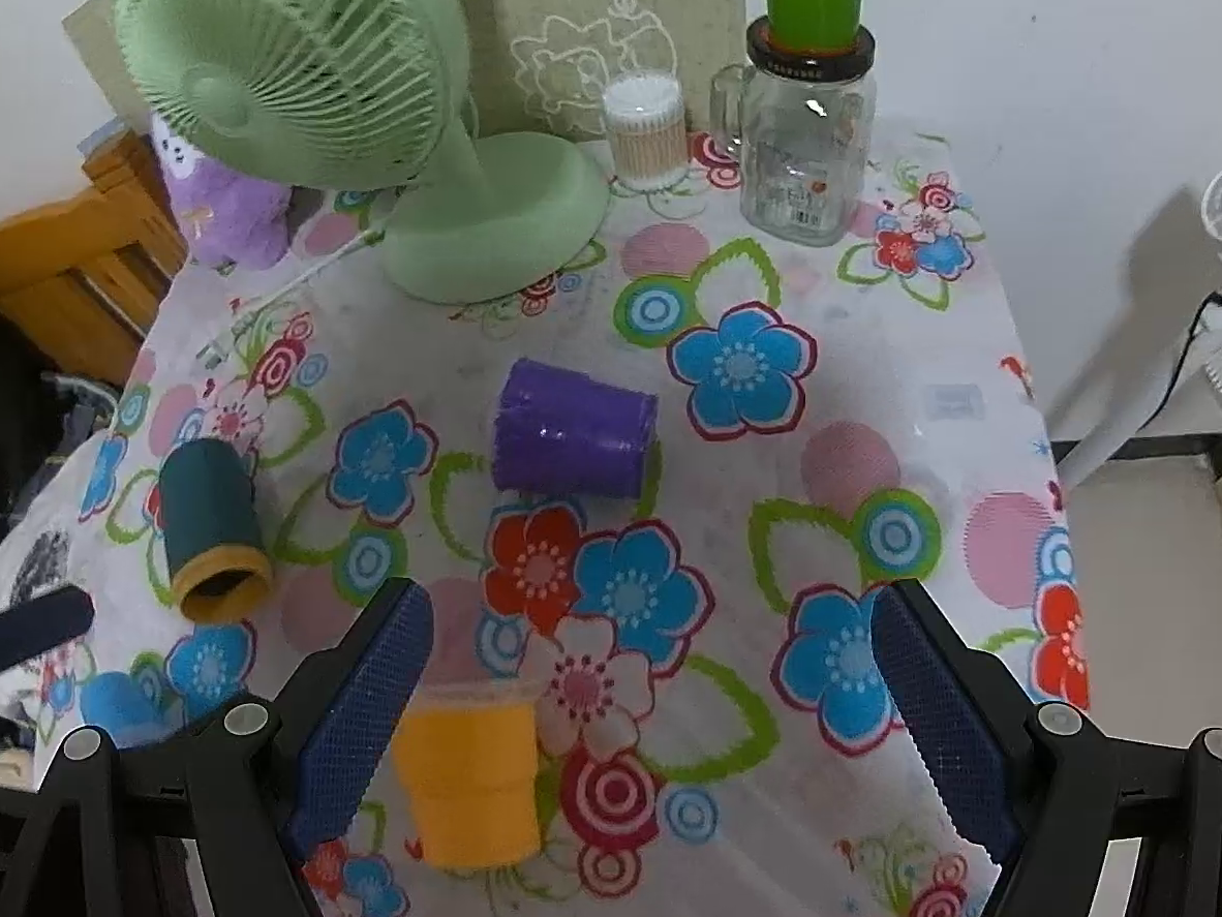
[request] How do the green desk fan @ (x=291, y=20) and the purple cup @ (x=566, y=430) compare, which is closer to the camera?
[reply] The green desk fan.
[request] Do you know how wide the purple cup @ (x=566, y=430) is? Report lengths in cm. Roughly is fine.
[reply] Roughly 7 centimetres.
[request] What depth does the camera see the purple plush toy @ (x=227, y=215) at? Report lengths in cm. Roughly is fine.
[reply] Roughly 42 centimetres.
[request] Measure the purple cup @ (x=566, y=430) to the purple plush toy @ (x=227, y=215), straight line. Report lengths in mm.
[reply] Roughly 378 millimetres.
